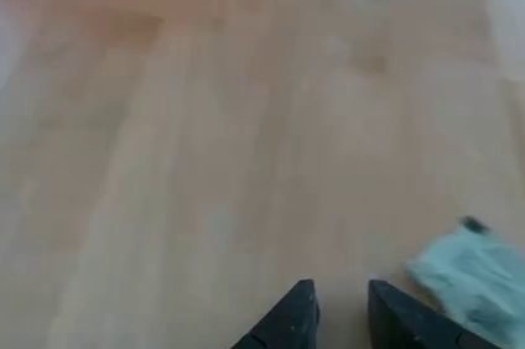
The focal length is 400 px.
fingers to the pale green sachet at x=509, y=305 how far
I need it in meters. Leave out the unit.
0.05

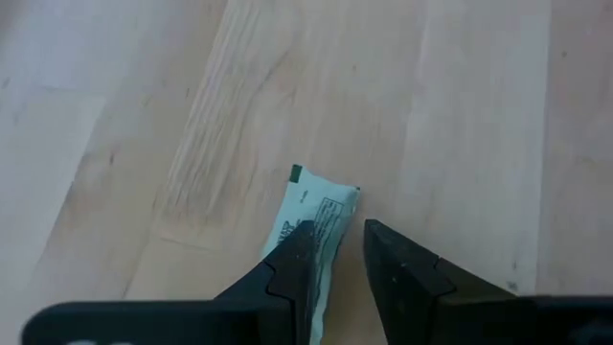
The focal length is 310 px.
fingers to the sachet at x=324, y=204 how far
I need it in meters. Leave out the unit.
0.01

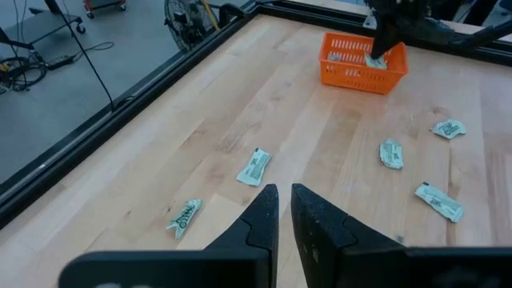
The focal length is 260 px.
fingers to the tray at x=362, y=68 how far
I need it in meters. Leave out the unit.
0.40

